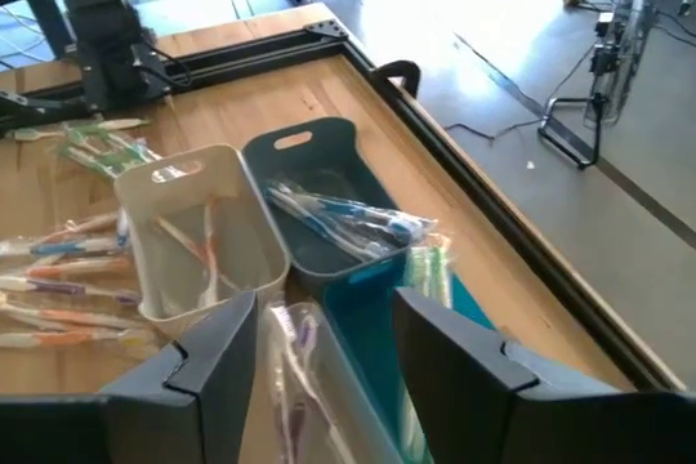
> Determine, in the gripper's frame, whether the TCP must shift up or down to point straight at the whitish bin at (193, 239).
It's down in the gripper's frame.
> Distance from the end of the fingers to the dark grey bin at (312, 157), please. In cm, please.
It's 43.4 centimetres.
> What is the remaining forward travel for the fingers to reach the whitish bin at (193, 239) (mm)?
360 millimetres or so.
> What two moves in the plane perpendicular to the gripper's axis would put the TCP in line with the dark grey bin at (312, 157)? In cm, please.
It's 1.5 centimetres right and 4.2 centimetres down.
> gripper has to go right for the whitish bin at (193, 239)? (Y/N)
N
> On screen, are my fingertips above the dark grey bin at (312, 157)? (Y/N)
N.
